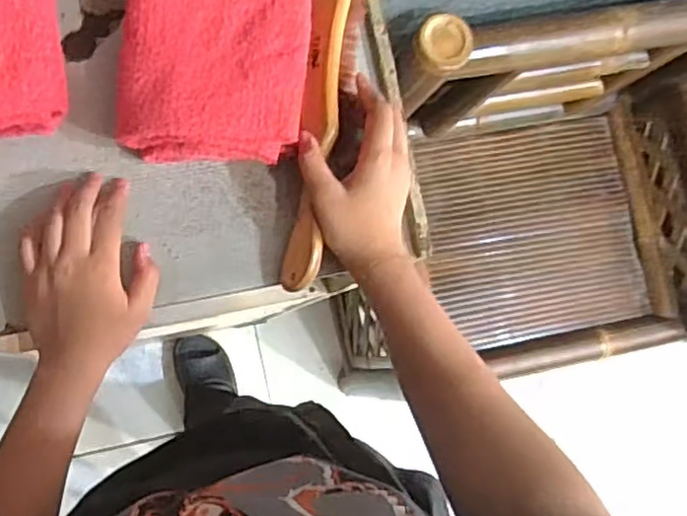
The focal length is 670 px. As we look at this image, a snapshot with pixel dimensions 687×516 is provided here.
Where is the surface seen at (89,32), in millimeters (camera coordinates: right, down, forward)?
(-204, -178, 517)

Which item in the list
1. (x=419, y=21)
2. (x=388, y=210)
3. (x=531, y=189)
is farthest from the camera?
(x=531, y=189)

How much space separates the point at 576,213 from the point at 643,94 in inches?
8.65

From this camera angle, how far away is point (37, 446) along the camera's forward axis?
42.1 centimetres

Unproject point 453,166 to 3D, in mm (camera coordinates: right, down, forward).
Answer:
(181, -157, 1263)

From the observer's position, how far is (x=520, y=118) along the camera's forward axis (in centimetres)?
123.8

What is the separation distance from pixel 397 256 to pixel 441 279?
0.822 m

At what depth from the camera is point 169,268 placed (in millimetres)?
508

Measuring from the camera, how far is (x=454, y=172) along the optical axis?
1.270 metres

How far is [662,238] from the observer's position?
1.307 metres

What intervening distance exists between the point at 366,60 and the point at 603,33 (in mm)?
518

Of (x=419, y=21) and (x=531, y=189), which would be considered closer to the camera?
(x=419, y=21)

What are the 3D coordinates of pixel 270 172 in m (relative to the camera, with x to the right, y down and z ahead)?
(-0.063, -0.068, 0.545)

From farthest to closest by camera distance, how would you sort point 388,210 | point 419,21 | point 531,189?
point 531,189
point 419,21
point 388,210

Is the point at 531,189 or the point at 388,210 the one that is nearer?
the point at 388,210

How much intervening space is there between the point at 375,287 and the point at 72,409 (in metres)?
0.234

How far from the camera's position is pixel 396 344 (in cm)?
49.2

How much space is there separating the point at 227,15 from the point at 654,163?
1024mm

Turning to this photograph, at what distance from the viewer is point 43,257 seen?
1.489 ft

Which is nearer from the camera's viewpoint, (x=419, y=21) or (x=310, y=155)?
(x=310, y=155)

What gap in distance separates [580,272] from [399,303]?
2.923 feet

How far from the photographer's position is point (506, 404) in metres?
0.455

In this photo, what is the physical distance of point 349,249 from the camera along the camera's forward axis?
500 millimetres
